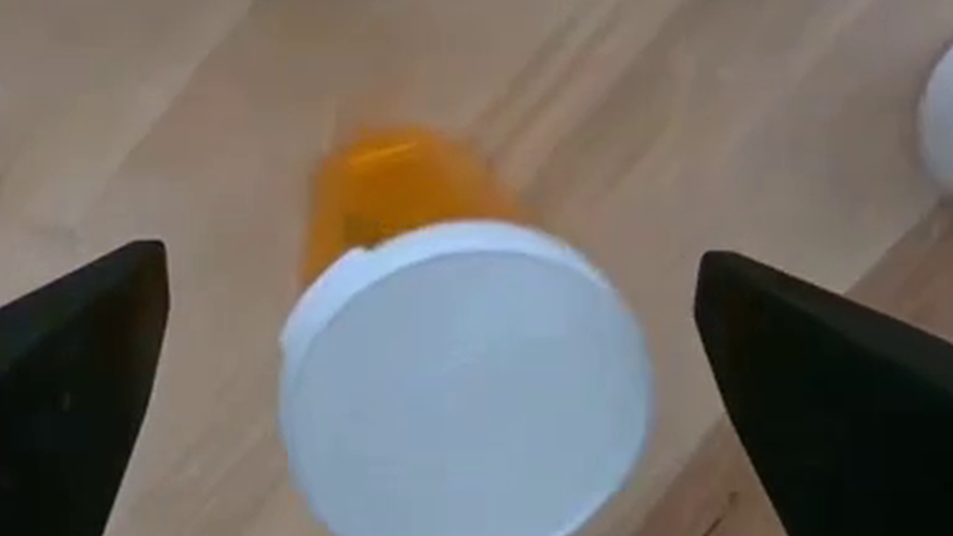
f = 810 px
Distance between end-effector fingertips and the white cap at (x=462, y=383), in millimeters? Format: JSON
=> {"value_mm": 19}
